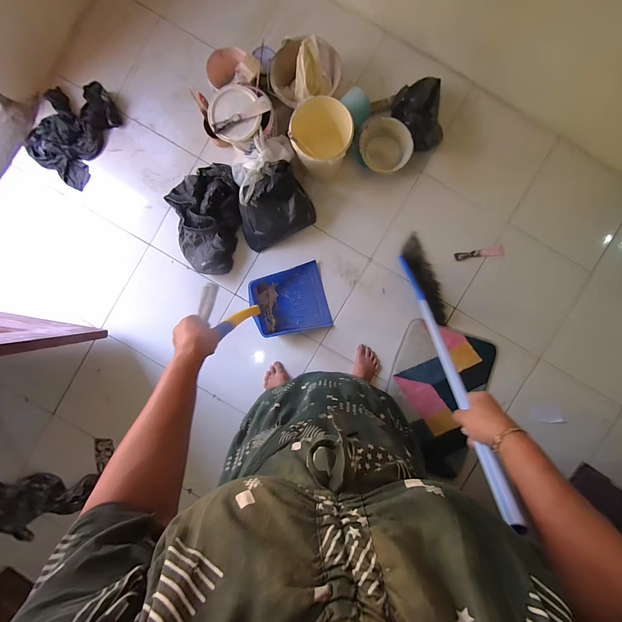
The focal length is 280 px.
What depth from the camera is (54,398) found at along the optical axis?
1127 millimetres

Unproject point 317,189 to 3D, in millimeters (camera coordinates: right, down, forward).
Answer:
(27, -467, 1083)

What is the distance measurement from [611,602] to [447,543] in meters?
0.237

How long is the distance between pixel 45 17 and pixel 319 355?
1.590 m

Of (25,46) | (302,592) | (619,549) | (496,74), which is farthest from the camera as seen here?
(496,74)

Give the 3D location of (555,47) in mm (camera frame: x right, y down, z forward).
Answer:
(986, -1063, 1133)

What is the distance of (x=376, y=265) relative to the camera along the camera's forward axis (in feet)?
3.691

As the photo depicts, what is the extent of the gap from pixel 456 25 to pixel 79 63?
61.48 inches

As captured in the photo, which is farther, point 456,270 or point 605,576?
point 456,270

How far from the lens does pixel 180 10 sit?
1.113 metres

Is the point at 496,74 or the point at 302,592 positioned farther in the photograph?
the point at 496,74

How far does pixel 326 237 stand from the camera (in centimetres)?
111.7

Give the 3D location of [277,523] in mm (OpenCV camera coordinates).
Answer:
(-26, 164, 217)

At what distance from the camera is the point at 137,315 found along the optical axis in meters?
1.161

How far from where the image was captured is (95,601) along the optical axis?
190mm

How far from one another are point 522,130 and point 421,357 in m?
0.954

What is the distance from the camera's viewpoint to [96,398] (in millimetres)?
1170

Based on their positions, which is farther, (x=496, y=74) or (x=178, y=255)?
(x=496, y=74)

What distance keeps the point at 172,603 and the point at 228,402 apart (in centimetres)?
100.4

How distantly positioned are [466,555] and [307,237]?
104.1 cm

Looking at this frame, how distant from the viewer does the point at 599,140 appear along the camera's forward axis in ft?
3.743

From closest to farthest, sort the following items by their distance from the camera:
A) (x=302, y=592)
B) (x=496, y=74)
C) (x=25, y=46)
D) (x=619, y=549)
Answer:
(x=302, y=592) → (x=619, y=549) → (x=25, y=46) → (x=496, y=74)

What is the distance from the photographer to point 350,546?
202 millimetres
